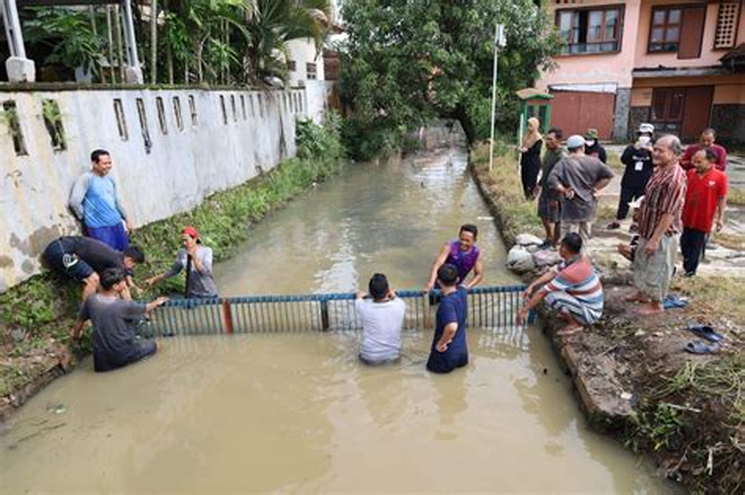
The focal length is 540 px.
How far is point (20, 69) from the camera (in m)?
6.219
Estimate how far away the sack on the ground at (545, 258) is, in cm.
754.1
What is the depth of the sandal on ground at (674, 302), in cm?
554.3
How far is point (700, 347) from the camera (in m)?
4.543
